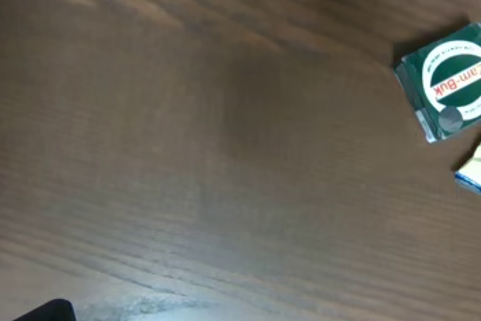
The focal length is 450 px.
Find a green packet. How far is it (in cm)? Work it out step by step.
Location: (452, 78)
Edge pixels: (434, 43), (473, 122)
Size in pixels = √((473 - 434)² + (122 - 43)²) = 88 px
True size ≈ 6.0 cm
Distance from the camera = focal length · true size / size in pixels = 450 · 6.0 / 88 = 30.7 cm
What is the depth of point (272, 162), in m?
0.313
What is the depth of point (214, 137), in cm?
30.9
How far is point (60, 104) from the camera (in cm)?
29.9
